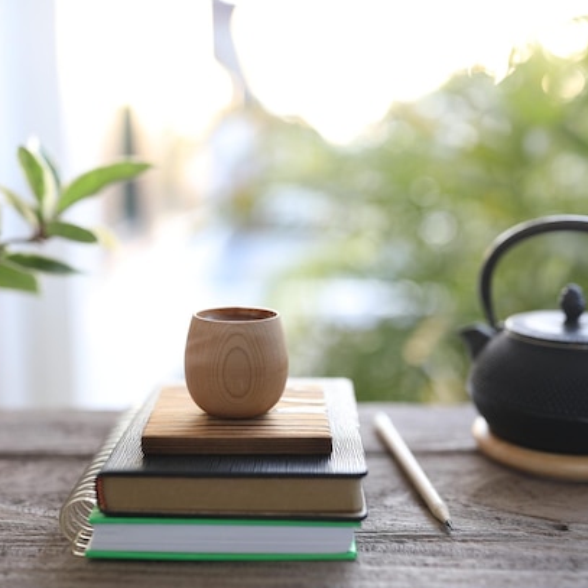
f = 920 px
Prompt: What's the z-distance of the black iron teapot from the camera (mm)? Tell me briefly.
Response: Its depth is about 591 millimeters.

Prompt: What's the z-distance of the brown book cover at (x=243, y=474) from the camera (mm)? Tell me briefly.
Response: Its depth is about 500 millimeters.

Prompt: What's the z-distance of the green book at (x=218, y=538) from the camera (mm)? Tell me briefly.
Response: Its depth is about 511 millimeters.

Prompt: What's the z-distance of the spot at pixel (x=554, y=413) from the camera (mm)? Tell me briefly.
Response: Its depth is about 586 millimeters.

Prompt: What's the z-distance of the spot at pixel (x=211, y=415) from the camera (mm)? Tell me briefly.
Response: Its depth is about 547 millimeters.

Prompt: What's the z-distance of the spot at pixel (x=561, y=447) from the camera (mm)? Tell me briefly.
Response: Its depth is about 600 millimeters.

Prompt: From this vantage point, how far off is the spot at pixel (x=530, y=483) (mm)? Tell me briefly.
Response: About 608 millimeters.

